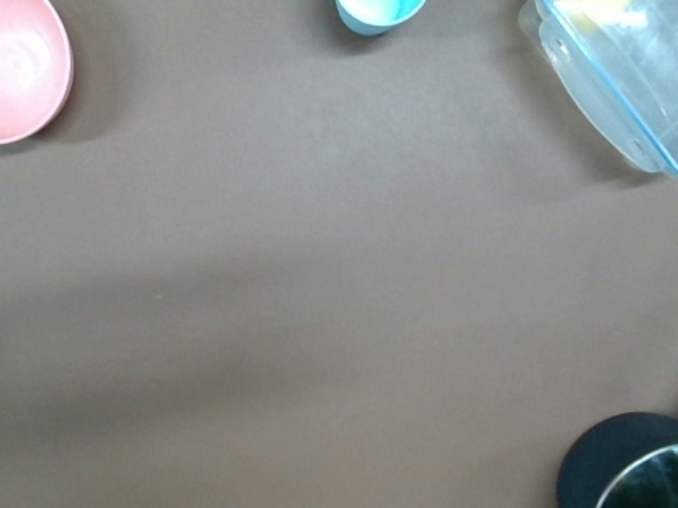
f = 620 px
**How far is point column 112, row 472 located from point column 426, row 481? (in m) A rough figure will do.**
0.31

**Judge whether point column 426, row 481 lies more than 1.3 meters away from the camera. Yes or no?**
No.

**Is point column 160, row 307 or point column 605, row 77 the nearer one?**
point column 605, row 77

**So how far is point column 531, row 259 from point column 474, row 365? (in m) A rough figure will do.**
0.11

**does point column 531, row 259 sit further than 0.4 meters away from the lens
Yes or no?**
Yes.

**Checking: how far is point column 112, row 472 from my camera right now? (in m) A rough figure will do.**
0.58

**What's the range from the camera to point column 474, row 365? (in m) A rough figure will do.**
0.59

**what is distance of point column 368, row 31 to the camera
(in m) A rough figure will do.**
0.52

